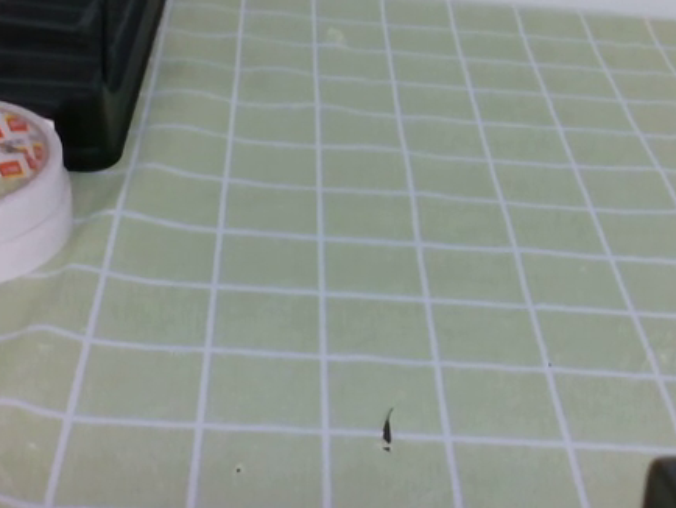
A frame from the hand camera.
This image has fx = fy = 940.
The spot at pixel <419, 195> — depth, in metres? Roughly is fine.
Approx. 0.51 m.
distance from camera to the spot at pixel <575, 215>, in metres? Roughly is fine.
Approx. 0.52 m.
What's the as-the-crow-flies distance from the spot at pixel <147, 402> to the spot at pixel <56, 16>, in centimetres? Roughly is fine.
Approx. 29 cm.
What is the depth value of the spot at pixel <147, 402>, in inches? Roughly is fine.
Approx. 15 in.
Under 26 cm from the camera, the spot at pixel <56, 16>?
No.
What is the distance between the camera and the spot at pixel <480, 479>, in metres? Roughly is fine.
Approx. 0.37 m.
